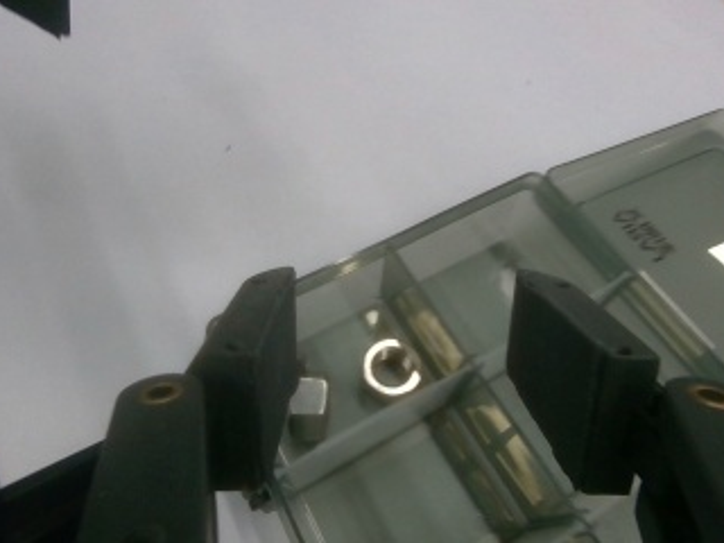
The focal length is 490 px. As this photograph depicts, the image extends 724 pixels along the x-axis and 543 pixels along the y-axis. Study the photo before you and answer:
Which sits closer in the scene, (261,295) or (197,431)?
(197,431)

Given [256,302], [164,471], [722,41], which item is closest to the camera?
[164,471]

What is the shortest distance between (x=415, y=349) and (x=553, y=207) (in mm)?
73

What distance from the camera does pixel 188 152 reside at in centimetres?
22.7

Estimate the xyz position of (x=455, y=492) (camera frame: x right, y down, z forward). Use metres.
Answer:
(0.031, 0.072, 0.160)

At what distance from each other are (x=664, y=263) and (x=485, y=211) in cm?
9.0

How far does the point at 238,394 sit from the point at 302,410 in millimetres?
83

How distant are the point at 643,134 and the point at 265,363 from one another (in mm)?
249

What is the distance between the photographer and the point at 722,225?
0.219m

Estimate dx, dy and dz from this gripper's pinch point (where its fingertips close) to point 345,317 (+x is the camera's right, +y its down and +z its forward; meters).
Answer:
(-0.015, 0.009, 0.074)

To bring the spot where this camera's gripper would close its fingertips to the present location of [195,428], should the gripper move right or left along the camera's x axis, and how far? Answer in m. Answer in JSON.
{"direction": "left", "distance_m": 0.028}

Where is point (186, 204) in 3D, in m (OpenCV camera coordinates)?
(-0.076, -0.029, 0.212)

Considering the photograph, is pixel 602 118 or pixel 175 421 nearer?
pixel 175 421

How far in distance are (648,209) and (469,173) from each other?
81 millimetres

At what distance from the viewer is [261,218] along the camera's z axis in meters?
0.211

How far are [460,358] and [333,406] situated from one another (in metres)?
0.053

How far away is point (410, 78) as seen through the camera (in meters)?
0.261

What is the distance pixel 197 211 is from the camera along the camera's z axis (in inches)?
8.29

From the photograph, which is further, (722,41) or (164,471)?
(722,41)

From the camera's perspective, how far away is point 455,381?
141mm

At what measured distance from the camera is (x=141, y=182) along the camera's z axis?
21.7 cm

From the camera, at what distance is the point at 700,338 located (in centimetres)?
15.0

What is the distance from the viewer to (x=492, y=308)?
0.194 m

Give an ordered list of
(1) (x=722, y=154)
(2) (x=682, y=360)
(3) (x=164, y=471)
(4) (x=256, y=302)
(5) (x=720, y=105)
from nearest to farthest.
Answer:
(3) (x=164, y=471), (4) (x=256, y=302), (2) (x=682, y=360), (1) (x=722, y=154), (5) (x=720, y=105)

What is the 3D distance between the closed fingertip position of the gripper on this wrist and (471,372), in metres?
0.042

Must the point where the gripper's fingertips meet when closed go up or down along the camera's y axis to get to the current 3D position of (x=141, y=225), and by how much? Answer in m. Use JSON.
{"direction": "up", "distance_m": 0.028}

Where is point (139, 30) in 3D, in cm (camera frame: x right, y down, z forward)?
(-12.2, -13.2, 26.6)
